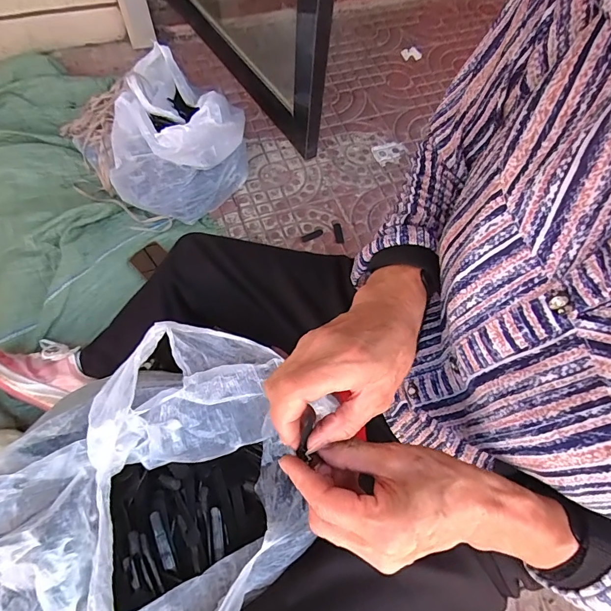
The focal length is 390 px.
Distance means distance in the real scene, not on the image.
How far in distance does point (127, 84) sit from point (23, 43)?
556mm

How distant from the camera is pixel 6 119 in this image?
1.03 m

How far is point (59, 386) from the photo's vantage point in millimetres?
703

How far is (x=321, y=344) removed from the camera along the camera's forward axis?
236mm

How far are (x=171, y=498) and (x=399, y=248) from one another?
35.8cm

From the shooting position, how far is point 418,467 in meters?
0.23

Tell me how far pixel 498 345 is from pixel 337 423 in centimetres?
10.9

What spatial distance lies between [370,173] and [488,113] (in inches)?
33.53

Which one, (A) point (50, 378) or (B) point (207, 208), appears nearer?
(A) point (50, 378)

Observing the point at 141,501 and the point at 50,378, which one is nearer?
the point at 141,501

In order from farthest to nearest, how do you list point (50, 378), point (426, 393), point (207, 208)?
point (207, 208), point (50, 378), point (426, 393)

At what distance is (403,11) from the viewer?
60.31 inches

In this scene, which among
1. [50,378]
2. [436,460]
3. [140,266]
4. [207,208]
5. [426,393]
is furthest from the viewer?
[207,208]

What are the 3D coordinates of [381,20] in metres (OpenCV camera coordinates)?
(0.295, -1.098, 1.504)

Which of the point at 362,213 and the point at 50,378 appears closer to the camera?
the point at 50,378

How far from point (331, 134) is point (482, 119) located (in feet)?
3.13

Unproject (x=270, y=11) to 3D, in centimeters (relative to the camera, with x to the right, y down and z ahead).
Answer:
(-12.5, -105.9, 140.5)

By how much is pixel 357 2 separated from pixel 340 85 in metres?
0.49

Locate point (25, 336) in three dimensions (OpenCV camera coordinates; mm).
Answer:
(-567, 63, 789)

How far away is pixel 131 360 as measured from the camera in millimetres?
419

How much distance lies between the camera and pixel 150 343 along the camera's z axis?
1.384 ft

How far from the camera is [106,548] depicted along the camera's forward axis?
323 mm

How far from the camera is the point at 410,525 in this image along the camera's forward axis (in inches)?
8.22
